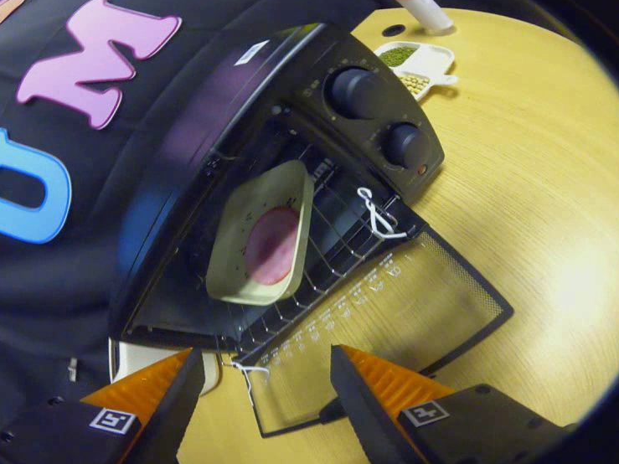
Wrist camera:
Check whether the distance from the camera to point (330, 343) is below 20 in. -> Yes.
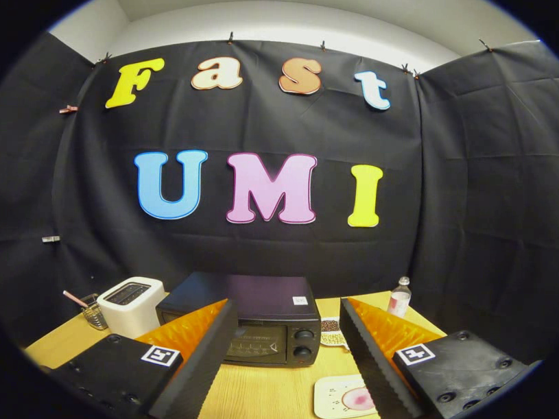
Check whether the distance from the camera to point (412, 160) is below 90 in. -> Yes.
